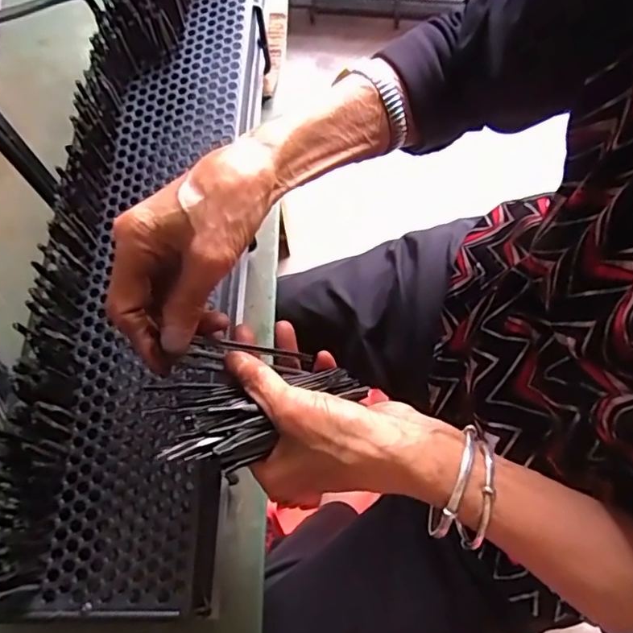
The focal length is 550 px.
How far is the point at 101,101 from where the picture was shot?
1.587 ft

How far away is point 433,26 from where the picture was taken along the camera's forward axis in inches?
14.82

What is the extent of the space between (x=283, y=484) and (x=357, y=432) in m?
0.059

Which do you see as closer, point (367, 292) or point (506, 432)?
point (506, 432)

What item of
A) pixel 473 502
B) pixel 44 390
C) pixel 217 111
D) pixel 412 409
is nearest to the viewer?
pixel 473 502

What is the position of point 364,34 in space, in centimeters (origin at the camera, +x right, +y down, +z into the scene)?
(12.9, -73.9, 145.3)

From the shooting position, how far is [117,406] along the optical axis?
39.6cm

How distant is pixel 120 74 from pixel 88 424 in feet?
0.988

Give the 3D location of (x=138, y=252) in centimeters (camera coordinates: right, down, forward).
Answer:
(-9.6, -3.5, 31.1)

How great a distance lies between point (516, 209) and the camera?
1.616 feet

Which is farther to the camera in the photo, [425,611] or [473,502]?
[425,611]

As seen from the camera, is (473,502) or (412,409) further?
(412,409)

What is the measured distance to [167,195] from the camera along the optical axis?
312 mm

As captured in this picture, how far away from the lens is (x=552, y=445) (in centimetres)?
38.2

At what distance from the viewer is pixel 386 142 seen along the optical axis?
0.394 metres

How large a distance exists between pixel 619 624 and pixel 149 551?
0.927ft

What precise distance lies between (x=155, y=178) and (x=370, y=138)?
18.6 centimetres

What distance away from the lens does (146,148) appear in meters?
0.475

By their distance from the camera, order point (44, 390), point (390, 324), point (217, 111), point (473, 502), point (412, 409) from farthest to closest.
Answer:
1. point (390, 324)
2. point (217, 111)
3. point (44, 390)
4. point (412, 409)
5. point (473, 502)

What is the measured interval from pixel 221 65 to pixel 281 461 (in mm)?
358

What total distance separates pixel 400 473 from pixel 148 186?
31.1 cm

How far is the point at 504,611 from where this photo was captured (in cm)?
47.3

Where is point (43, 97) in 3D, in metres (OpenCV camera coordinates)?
(-0.292, -0.235, 0.619)
